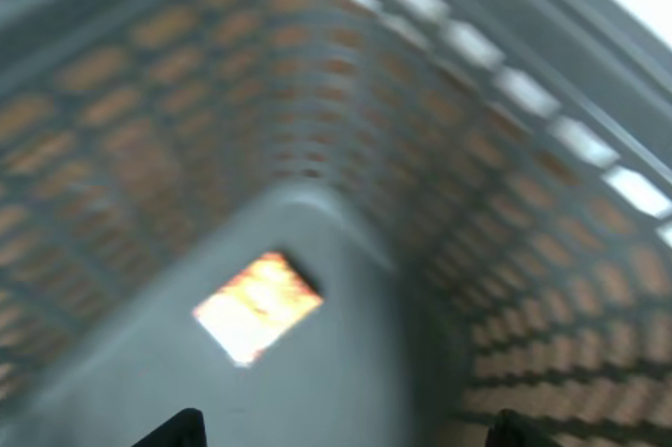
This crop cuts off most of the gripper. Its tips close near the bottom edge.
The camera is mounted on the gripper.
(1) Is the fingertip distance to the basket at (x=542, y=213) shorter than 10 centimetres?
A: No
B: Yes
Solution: A
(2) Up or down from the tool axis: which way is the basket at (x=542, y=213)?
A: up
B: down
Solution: B
